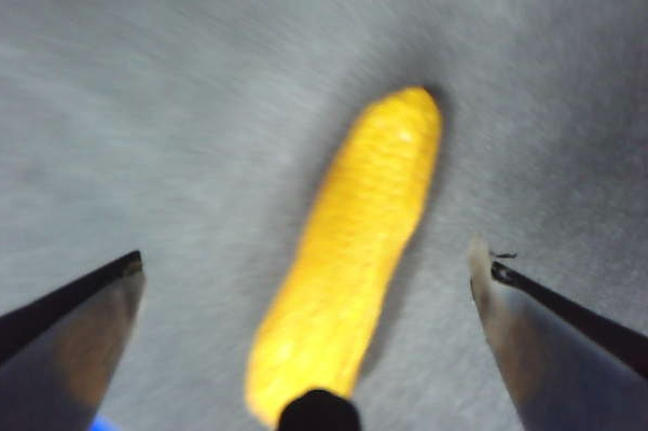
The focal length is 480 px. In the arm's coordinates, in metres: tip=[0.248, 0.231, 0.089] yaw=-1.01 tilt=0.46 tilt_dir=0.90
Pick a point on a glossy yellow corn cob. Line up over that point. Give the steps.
Glossy yellow corn cob: pixel (316, 331)
Where the gripper would land: (331, 248)
Gap right in the picture ≈ -0.004 m
Gap up in the picture ≈ -0.029 m
Picture right, in the arm's axes = (cos(yaw), sin(yaw)) = (cos(-1.01), sin(-1.01)) = (0.532, -0.847)
Picture up, in the arm's axes = (-sin(yaw), cos(yaw)) = (0.847, 0.532)
Move = gap right × picture right + gap up × picture up = -0.004 × (0.532, -0.847) + (-0.029) × (0.847, 0.532) = (-0.027, -0.012) m
New position = tip + move = (0.248, 0.231) + (-0.027, -0.012) = (0.221, 0.219) m
Length of the move = √((-0.027)² + (-0.012)²) = 0.030 m
Lined up to begin with (within 0.02 m)? 0.030 ≥ 0.02, so no
